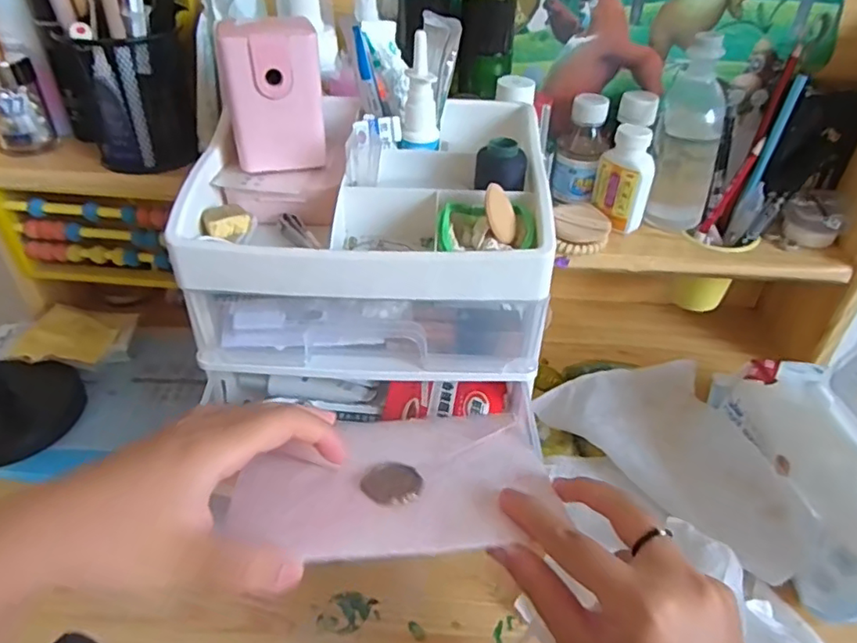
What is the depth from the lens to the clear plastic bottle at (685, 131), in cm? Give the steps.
Edges: (713, 31), (667, 230)
True span parallel to the image plane ≈ 16.8 cm
Span in the image = sqrt((713 - 667)^2 + (230 - 31)^2) = 204 px
Focal length ≈ 590 px
Depth = focal length * true span / span in the image = 590 * 16.8 / 204 = 48.6 cm
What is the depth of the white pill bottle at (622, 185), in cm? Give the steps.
Edges: (639, 125), (613, 230)
True span parallel to the image plane ≈ 9.1 cm
Span in the image = sqrt((639 - 613)^2 + (230 - 125)^2) = 108 px
Depth = focal length * true span / span in the image = 590 * 9.1 / 108 = 49.7 cm
